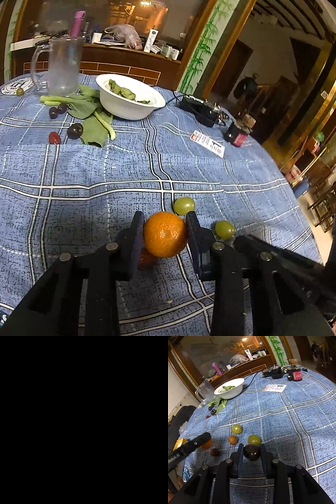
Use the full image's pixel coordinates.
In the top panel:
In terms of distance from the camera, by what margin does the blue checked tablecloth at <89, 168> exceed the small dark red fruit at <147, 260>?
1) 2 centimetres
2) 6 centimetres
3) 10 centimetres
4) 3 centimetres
2) 6 centimetres
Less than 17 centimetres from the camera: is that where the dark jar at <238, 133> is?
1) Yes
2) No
2) No
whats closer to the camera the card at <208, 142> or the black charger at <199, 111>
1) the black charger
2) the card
2) the card
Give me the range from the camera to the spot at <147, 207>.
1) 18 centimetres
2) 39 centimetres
1) 18 centimetres
